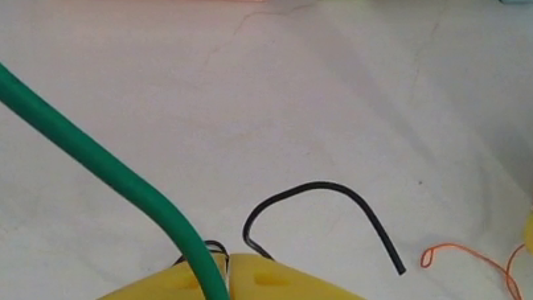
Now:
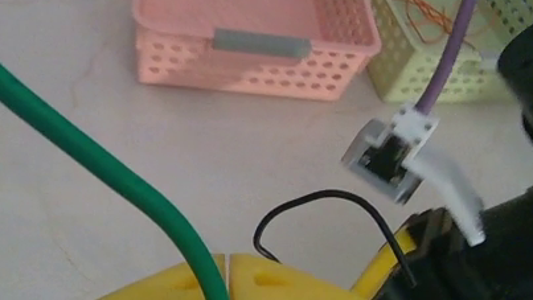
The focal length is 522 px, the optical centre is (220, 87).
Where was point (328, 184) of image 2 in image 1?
[260, 94]
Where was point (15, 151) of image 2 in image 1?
out of view
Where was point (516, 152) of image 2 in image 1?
[454, 46]
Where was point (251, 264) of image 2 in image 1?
on the gripper
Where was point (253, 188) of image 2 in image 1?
[177, 105]
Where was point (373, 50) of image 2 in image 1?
out of view
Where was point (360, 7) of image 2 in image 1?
out of view
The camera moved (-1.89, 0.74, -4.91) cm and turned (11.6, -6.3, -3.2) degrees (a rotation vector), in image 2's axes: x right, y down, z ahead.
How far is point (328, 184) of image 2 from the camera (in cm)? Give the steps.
In image 1: (260, 94)
Lens distortion: small
With the camera's turn undone = (260, 94) rotated by (-11.6, 6.3, 3.2) degrees = (317, 206)
Parallax in y = 206 - 184 = 22 px
Pixels from centre = 206 - 87 = 119 px
Depth = (focal length * move down - pixels from centre * move ahead) / parallax = (522 * 0.74 - 119 * (-4.91)) / 22 = (386.28 - (-584.29)) / 22 = 970.57 / 22 = 44.1 cm
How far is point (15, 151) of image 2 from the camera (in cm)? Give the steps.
In image 1: out of view, so can't triangulate
Depth ≈ 40.2 cm
